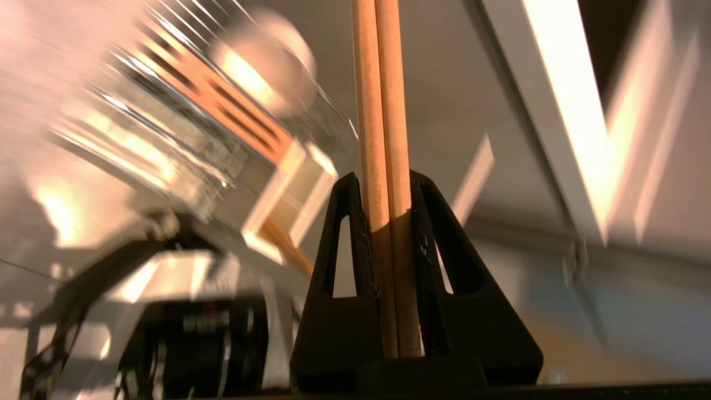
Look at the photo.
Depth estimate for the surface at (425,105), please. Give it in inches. 22.7 inches.
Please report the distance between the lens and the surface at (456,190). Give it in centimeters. 50.2 centimeters.
